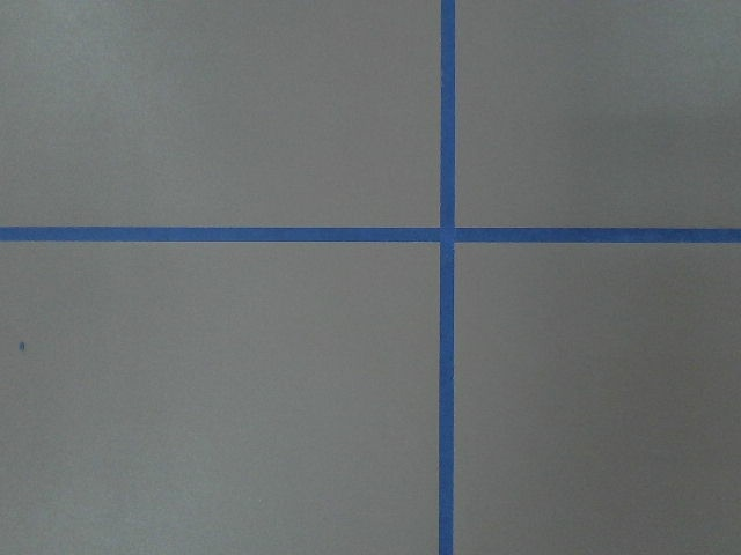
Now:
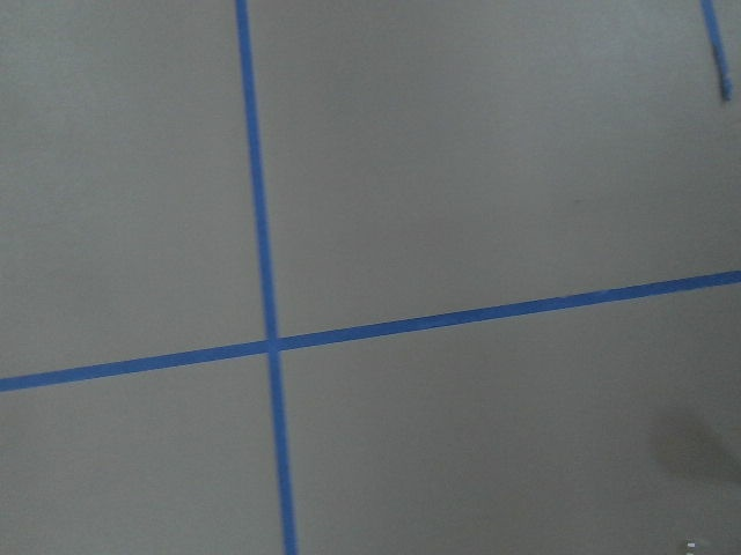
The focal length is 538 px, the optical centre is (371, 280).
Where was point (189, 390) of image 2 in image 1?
[347, 270]
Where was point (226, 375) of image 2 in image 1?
[390, 260]
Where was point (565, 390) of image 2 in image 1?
out of view
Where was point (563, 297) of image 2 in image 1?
out of view
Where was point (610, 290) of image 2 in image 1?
out of view
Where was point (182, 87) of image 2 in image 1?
out of view
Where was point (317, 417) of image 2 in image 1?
[486, 322]
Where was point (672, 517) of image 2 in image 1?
out of view
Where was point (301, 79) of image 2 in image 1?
out of view
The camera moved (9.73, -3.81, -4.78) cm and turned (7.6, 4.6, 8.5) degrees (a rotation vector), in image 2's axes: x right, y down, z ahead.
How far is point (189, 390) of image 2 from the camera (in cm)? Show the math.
In image 1: (347, 270)
Lens distortion: small
Corrected for the turn = (347, 270) rotated by (-7.6, -4.6, -8.5) degrees = (307, 349)
Parallax in x = 307 - 189 = 118 px
Pixels from centre = 307 - 371 = -64 px
Depth = (focal length * move right - pixels from centre * move ahead) / parallax = (538 * 9.73 - (-64) * (-4.78)) / 118 = (5234.74 - 305.92) / 118 = 4928.82 / 118 = 41.8 cm
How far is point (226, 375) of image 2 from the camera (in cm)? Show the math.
In image 1: (390, 260)
Lens distortion: small
Corrected for the turn = (390, 260) rotated by (-7.6, -4.6, -8.5) degrees = (349, 332)
Parallax in x = 349 - 226 = 123 px
Pixels from centre = 349 - 371 = -22 px
Depth = (focal length * move right - pixels from centre * move ahead) / parallax = (538 * 9.73 - (-22) * (-4.78)) / 123 = (5234.74 - 105.16) / 123 = 5129.58 / 123 = 41.7 cm
